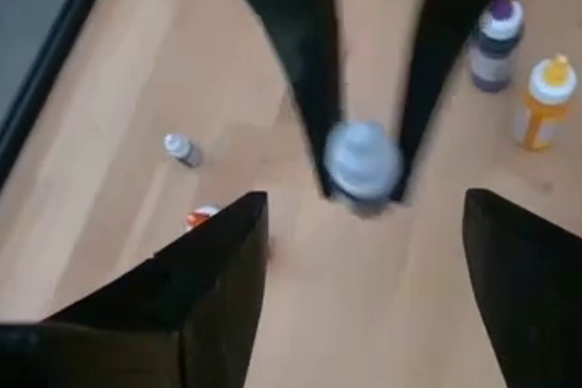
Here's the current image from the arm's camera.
With the camera unmoved, the horizontal direction the cap at 550,73 must move in to be centred is left.
For horizontal centring in the image, the tiny bottle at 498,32 has to move to the left.
